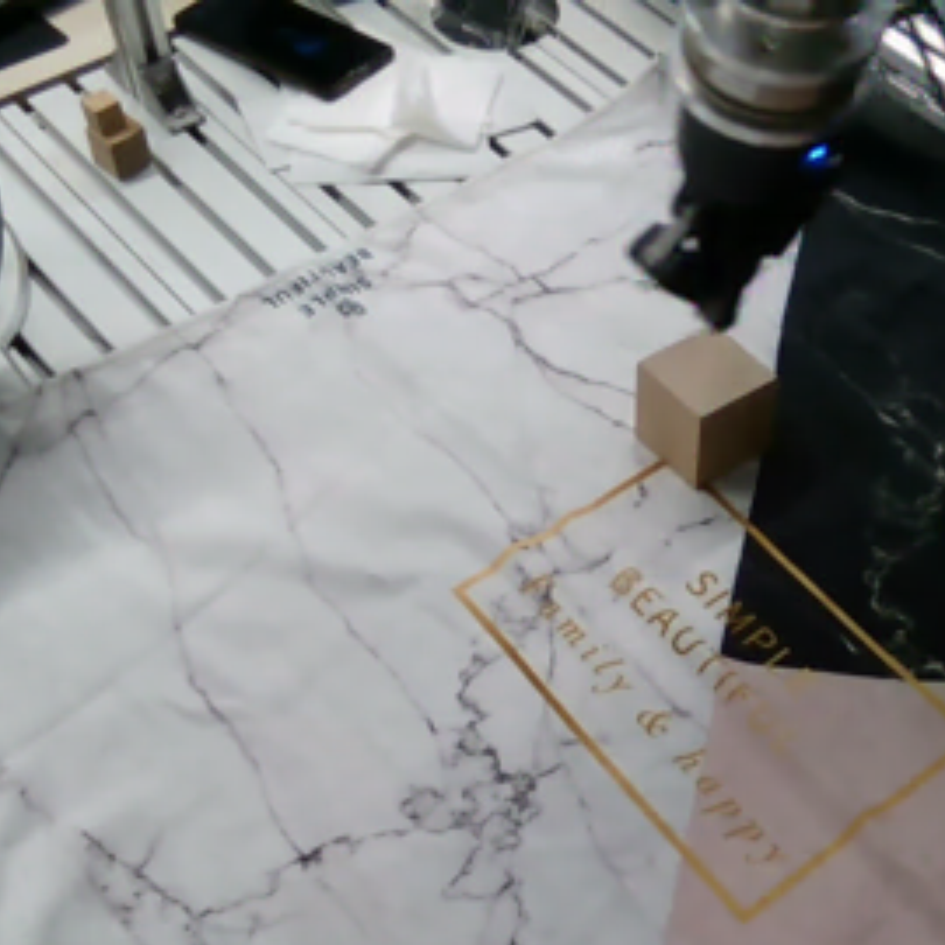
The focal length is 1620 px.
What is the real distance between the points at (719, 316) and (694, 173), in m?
0.122
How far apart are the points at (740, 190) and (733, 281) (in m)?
0.093
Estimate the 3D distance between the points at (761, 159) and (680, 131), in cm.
4.6
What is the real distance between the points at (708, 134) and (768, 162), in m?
0.029
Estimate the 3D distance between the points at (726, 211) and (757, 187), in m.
0.037
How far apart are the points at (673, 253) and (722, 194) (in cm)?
4.8
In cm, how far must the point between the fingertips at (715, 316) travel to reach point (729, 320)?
1.2
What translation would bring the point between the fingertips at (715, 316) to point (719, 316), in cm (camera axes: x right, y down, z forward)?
0.1, 0.3, -1.7
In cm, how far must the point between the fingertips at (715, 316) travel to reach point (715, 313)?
1.9
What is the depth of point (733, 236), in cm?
77.8
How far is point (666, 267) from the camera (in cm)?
76.6
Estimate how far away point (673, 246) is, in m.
0.772
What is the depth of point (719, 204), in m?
0.756
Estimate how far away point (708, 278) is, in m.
0.814
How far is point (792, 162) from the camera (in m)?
0.718
